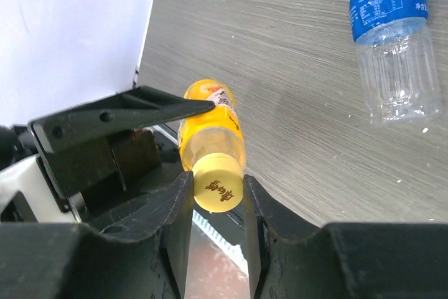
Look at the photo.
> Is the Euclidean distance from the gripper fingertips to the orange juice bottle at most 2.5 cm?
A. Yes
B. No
B
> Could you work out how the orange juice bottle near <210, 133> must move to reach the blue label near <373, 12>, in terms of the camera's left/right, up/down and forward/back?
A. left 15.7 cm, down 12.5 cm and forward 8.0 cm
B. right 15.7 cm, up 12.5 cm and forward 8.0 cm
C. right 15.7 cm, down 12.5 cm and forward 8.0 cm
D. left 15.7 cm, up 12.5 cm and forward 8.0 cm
B
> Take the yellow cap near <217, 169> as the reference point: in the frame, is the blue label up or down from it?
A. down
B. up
B
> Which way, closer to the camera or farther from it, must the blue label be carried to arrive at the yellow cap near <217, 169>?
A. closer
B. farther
A
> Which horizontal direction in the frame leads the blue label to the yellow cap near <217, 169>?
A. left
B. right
A
